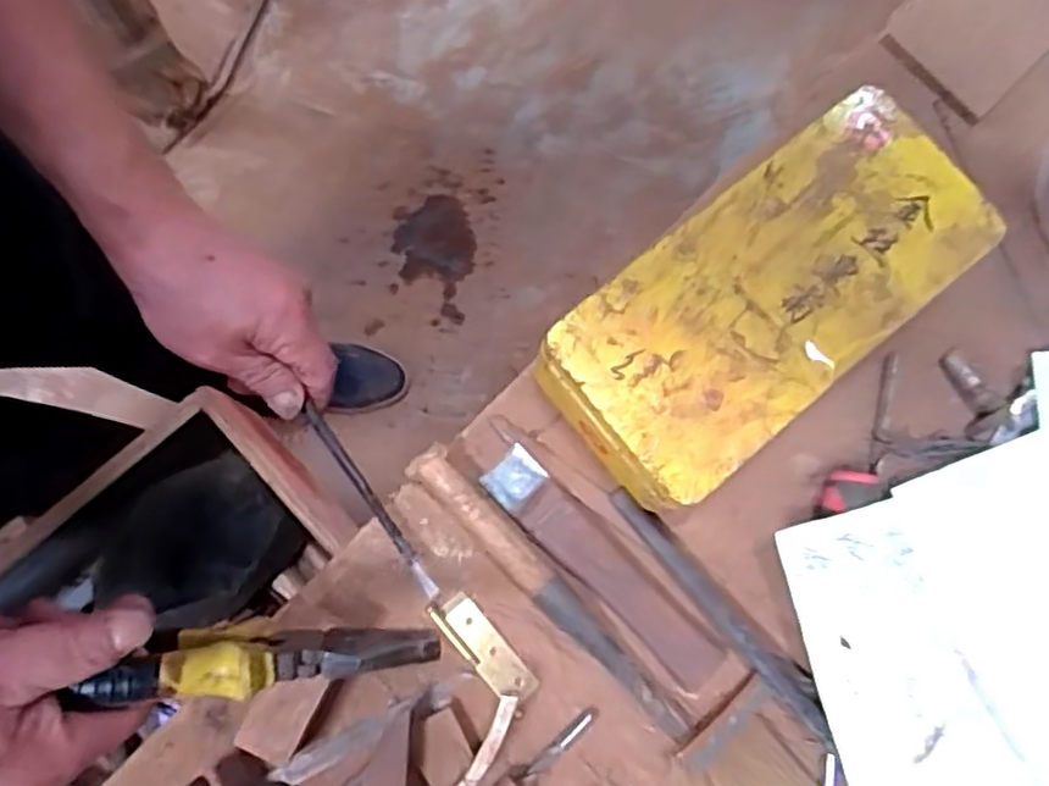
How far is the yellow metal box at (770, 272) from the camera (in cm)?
41.3
